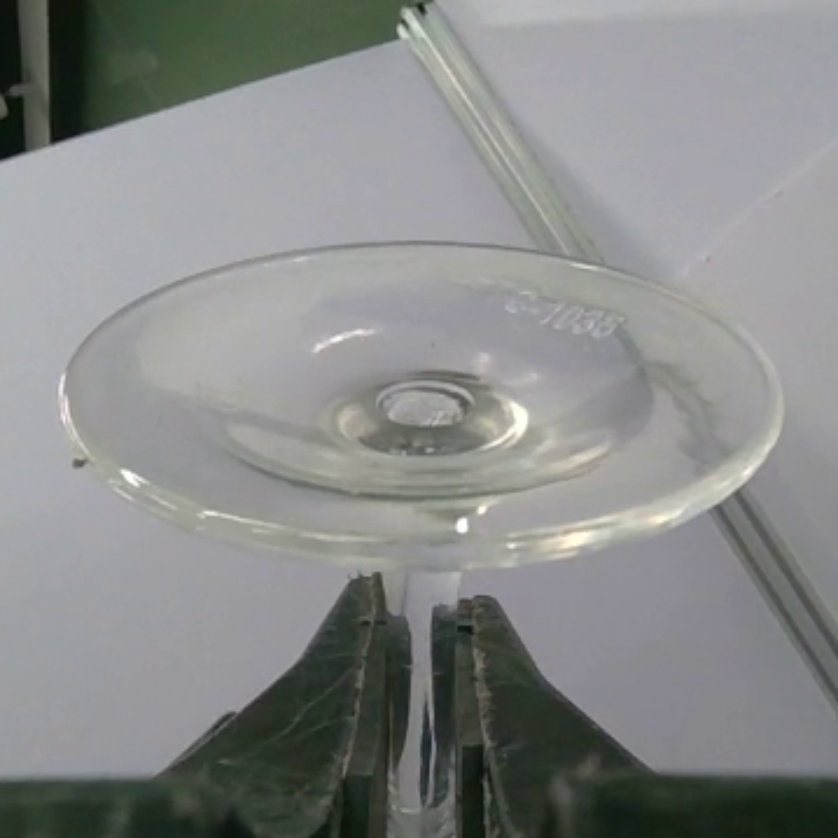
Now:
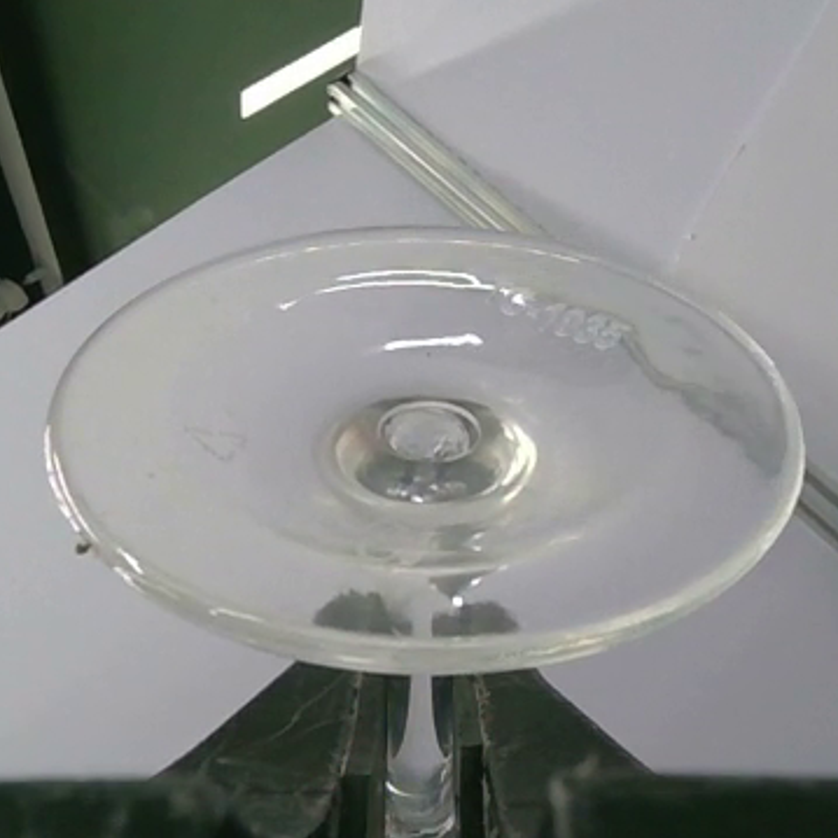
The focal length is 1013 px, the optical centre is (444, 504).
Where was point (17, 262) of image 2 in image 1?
[5, 70]
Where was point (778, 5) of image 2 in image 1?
out of view
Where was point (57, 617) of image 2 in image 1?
[27, 450]
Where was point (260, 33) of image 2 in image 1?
out of view
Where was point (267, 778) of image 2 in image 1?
on the gripper
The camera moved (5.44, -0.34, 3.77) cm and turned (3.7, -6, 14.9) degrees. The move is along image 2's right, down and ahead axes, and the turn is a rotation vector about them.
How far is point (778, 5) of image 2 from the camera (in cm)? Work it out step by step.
In image 1: out of view, so can't triangulate
Depth by eye ≈ 58.2 cm
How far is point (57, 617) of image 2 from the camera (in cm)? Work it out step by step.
In image 1: (27, 450)
Lens distortion: small
Corrected for the turn = (27, 450) rotated by (-3.7, 6, -14.9) degrees = (153, 607)
Parallax in x = 153 - 57 = 96 px
Pixels from centre = 153 - 444 = -291 px
Depth = (focal length · move right - pixels from centre · move ahead) / parallax = (1013 · 5.44 - (-291) · 3.77) / 96 = (5510.72 - (-1097.07)) / 96 = 6607.79 / 96 = 68.8 cm
